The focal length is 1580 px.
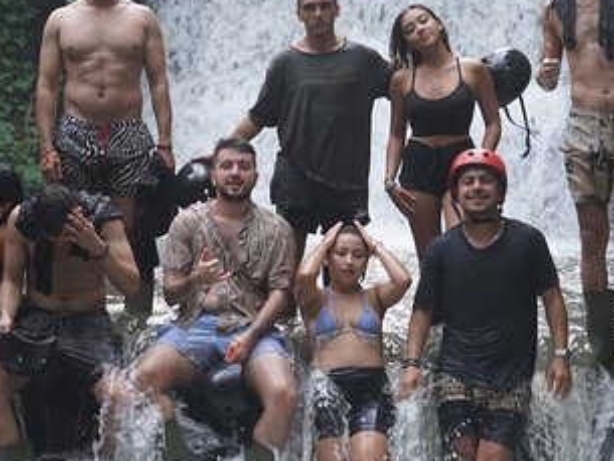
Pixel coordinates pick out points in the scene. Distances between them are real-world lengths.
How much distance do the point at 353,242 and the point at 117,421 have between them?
1.33 meters

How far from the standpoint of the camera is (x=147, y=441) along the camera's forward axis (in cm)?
709

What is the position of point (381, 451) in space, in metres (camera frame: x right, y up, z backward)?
(0.32, -0.96, -6.87)

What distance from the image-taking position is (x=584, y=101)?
7417mm

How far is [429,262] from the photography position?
276 inches

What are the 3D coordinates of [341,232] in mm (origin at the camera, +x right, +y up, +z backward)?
(155, -9, -7164)

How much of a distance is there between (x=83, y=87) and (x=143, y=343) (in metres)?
1.31

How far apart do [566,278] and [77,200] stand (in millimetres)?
4549

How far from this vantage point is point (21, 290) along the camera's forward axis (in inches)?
283

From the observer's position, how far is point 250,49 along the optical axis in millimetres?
16717

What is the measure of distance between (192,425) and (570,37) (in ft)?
8.28

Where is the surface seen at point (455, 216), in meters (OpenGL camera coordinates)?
(0.72, 0.07, -7.65)

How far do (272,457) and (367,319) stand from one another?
0.76 meters

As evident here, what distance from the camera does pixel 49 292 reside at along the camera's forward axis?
7.26m

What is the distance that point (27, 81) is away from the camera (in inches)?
651

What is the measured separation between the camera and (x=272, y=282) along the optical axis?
726 cm

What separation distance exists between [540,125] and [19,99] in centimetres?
544

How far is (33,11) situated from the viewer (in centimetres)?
1665
